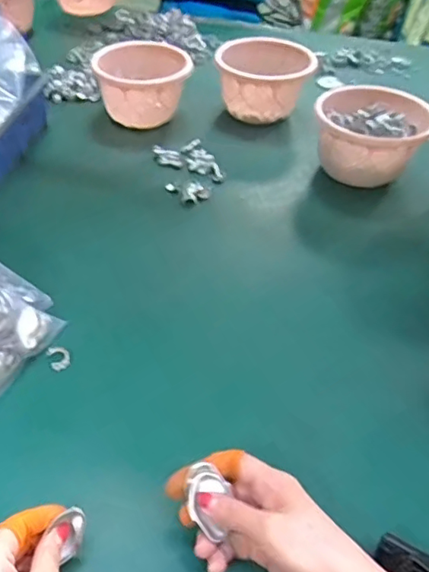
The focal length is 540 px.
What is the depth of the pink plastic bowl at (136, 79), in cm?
84.2
